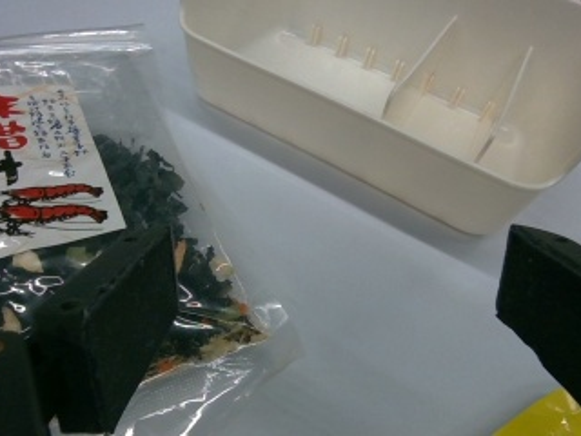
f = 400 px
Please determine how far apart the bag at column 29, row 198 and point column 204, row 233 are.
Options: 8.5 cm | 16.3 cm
8.5 cm
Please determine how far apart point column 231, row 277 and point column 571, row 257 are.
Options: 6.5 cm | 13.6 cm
13.6 cm
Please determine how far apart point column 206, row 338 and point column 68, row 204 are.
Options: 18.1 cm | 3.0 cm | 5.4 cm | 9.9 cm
9.9 cm
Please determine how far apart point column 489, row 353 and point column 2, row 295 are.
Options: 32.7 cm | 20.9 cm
20.9 cm
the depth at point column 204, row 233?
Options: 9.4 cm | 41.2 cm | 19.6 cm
19.6 cm
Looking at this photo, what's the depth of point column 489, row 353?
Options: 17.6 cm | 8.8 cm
17.6 cm
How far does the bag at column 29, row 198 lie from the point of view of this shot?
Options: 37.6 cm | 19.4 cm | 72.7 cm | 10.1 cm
19.4 cm
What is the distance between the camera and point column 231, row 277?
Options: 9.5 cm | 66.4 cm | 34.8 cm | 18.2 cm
18.2 cm
